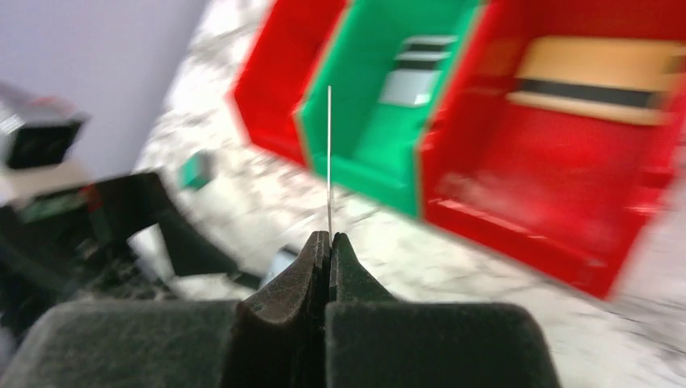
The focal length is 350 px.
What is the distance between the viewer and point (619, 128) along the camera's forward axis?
0.739ft

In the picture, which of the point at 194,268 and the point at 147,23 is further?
the point at 147,23

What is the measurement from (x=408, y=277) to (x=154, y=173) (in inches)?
9.34

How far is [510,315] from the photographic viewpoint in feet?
0.108

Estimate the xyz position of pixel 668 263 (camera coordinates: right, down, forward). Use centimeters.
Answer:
(18.1, 3.8, 19.5)

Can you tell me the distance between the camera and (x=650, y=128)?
0.216m

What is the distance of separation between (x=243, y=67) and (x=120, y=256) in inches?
8.57

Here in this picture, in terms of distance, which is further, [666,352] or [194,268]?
[194,268]

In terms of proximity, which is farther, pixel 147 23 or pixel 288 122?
pixel 147 23

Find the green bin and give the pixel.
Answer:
(380, 162)

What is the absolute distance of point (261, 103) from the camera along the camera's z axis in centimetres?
39.5

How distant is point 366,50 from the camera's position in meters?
0.316

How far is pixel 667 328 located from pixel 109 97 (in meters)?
0.784

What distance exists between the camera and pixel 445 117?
0.215m

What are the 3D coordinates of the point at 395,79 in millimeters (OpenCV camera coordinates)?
(49, -113, 340)

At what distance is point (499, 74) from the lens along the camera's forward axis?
246 mm

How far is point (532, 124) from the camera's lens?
25.8 centimetres

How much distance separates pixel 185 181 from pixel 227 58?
216mm
